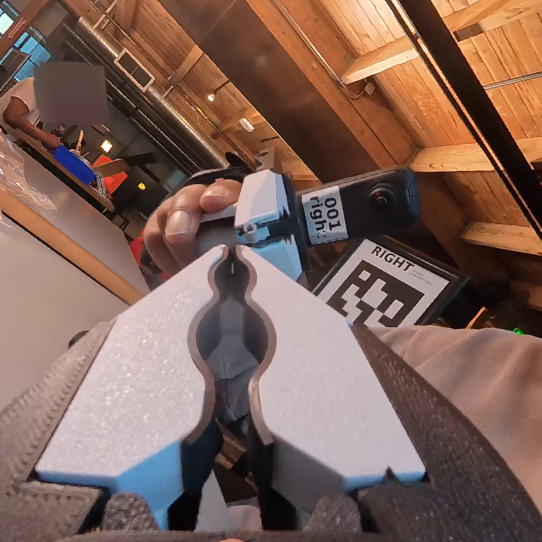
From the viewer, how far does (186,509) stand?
0.859 feet

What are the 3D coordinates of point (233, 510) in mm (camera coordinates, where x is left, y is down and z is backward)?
(37, 237, -390)

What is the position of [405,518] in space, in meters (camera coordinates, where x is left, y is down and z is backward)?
(-0.019, 0.036, -0.059)

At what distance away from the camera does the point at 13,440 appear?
0.210ft

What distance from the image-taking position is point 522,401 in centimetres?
34.4

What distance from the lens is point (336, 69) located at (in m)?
4.218

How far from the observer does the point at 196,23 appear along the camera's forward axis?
421.8 cm

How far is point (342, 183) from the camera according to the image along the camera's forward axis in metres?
0.304

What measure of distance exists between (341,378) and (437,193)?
520.6cm

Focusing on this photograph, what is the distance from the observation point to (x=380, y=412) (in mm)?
76

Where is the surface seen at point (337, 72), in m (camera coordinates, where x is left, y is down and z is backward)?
(-0.641, -1.954, -4.233)

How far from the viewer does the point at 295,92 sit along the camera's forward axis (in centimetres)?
440.4

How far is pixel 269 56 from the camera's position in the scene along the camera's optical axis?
4.207 meters

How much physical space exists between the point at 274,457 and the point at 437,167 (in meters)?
4.588
